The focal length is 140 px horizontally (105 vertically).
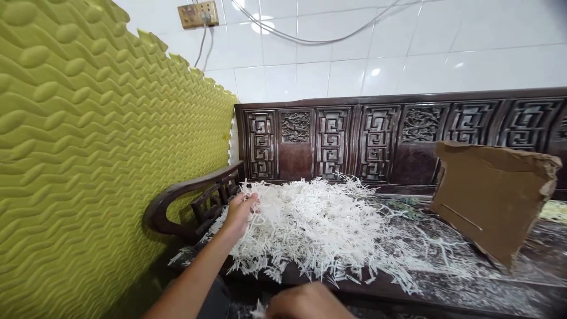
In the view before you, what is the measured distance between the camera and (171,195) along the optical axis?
0.374 m

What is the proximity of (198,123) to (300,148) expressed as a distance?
47.2cm

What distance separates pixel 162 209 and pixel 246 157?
19.80 inches

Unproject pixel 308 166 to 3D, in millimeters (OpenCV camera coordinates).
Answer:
(142, 39, 754)

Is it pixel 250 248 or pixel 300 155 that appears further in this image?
pixel 300 155

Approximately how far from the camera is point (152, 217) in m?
0.335

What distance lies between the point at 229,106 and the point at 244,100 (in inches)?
4.36

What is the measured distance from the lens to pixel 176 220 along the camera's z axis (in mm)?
511

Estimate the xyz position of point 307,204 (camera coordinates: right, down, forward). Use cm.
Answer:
(10.2, 23.1, 55.8)

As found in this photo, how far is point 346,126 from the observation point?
69.7cm

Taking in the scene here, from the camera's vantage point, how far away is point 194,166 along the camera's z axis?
53.9 cm

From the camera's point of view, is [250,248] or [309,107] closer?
[250,248]

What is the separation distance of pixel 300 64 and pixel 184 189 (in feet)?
2.671

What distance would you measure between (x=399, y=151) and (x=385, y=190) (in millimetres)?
285

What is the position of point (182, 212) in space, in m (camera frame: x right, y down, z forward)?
(-0.392, 0.270, 0.545)

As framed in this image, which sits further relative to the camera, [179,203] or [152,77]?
[179,203]

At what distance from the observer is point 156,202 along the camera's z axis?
0.349 m

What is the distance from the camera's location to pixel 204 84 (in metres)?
0.421

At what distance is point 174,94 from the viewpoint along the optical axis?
1.022 ft

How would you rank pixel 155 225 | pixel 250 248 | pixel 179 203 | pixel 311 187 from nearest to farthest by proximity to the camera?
1. pixel 155 225
2. pixel 250 248
3. pixel 179 203
4. pixel 311 187

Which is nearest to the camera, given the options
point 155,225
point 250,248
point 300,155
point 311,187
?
point 155,225

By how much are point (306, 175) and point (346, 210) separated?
31.1 centimetres

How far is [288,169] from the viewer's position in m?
0.783
